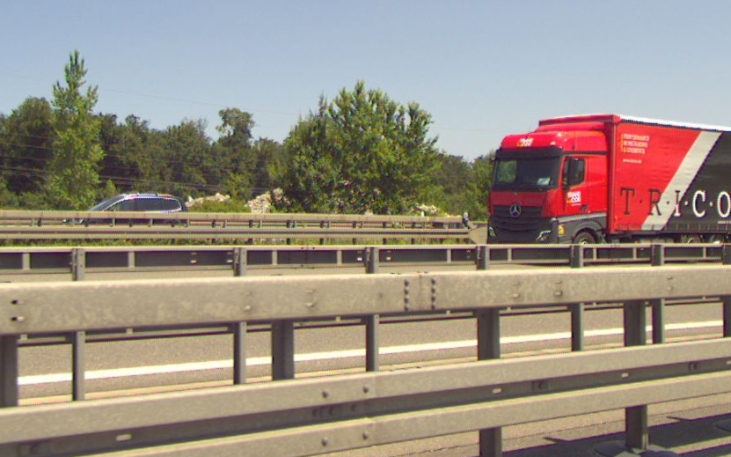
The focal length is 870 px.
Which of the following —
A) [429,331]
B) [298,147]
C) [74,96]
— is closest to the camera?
[429,331]

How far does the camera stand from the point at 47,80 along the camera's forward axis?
239 feet

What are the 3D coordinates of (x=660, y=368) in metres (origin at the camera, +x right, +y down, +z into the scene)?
(1.66, 0.77, 5.37)

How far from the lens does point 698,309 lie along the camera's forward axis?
563 inches

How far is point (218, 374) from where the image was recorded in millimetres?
7761

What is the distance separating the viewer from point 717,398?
7.33 meters

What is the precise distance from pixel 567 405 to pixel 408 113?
4503 centimetres

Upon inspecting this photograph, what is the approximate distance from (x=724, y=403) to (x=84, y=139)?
238ft

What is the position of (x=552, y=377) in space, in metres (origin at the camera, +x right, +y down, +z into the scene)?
(0.95, 0.75, 4.77)

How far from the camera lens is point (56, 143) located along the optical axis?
71630 mm

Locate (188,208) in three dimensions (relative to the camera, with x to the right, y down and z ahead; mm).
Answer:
(-5195, -571, 24839)

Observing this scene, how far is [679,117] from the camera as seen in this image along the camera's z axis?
2755 cm

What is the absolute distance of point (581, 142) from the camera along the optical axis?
25.3 metres

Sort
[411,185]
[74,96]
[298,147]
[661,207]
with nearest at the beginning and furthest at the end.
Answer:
[661,207] < [298,147] < [411,185] < [74,96]

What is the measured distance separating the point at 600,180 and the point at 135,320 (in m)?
23.3

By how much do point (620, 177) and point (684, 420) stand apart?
20.2 m

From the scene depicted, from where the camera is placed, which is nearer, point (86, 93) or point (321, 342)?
point (321, 342)

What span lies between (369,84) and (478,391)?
44955 millimetres

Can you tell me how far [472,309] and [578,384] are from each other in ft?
2.11

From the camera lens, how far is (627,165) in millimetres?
26200

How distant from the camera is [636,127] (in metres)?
26.4

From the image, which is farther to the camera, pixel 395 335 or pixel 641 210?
pixel 641 210

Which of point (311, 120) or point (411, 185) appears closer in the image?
point (311, 120)
